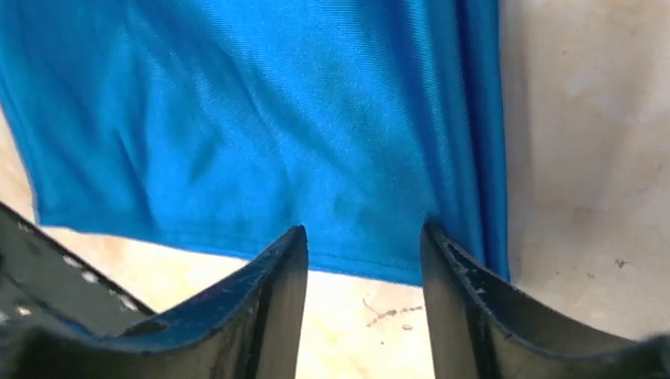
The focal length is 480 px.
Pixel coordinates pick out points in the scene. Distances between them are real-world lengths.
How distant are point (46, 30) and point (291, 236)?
0.168 m

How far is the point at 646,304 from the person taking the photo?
12.1cm

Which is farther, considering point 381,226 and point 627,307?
point 381,226

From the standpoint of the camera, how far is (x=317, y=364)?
21.3 centimetres

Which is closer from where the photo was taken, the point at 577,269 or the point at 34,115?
the point at 577,269

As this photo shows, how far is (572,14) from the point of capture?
0.336 ft

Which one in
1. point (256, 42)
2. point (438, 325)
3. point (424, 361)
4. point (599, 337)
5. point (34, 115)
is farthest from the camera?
point (34, 115)

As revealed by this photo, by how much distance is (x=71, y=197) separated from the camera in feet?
0.872

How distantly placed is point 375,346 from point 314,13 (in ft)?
0.410

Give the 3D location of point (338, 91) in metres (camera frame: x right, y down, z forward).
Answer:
(0.001, -0.030, 0.145)

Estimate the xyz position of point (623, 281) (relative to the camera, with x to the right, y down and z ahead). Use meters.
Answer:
(0.078, 0.025, 0.122)

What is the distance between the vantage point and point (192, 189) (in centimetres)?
20.8

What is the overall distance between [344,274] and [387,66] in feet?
0.268

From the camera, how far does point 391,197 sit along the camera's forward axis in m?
0.151

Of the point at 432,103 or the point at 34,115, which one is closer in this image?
the point at 432,103

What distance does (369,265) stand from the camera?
16.9cm

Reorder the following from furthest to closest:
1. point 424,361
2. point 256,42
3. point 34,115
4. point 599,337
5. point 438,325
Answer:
point 34,115 > point 424,361 > point 256,42 > point 438,325 > point 599,337

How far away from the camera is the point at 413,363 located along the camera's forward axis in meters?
0.180

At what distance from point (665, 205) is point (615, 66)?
0.037 m

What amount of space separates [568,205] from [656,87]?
0.037 metres

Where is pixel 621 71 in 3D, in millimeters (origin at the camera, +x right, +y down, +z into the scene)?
(66, -27, 102)

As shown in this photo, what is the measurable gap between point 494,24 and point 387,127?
43 millimetres

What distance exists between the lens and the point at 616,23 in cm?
9.8
